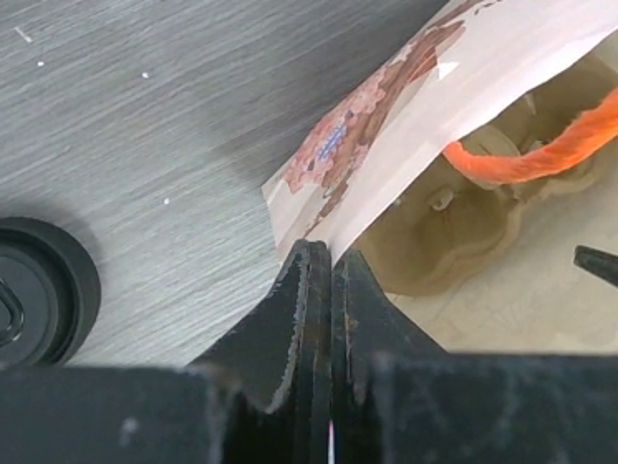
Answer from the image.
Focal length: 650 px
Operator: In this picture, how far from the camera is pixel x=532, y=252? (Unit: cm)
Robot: approximately 34.9 centimetres
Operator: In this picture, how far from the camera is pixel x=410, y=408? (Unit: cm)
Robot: approximately 3.4 centimetres
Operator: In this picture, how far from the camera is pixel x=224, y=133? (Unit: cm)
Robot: approximately 37.9 centimetres
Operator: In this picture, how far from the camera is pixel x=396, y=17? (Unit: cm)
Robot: approximately 38.0 centimetres
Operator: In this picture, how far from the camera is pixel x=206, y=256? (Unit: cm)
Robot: approximately 39.3 centimetres
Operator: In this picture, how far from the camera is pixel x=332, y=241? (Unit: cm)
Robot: approximately 13.9 centimetres
